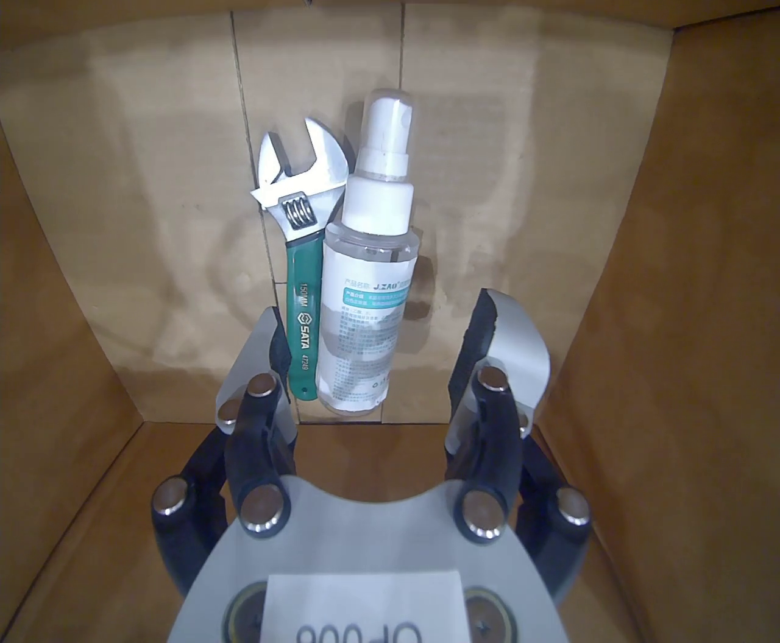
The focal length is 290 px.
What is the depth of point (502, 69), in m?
0.109
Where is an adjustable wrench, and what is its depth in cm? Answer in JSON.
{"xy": [301, 201], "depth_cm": 12.3}
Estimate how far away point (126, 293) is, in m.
0.154
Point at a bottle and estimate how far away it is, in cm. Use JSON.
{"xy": [369, 251], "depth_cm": 10.9}
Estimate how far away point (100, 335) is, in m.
0.166
